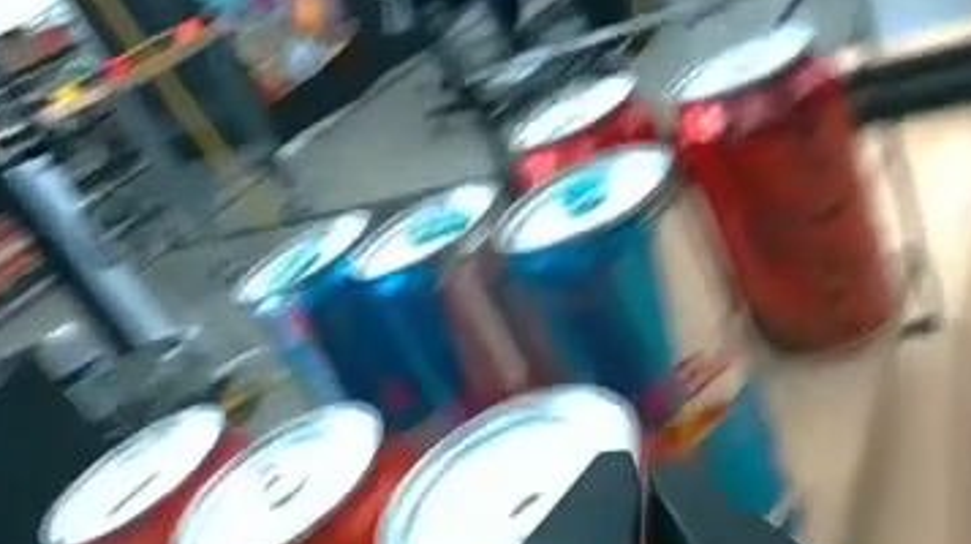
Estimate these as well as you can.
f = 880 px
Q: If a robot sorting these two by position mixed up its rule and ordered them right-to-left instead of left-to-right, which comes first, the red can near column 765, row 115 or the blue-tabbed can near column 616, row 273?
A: the red can
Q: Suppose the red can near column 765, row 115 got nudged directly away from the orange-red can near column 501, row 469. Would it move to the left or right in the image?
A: right
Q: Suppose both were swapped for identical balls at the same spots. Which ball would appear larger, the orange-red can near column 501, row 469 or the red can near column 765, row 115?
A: the orange-red can
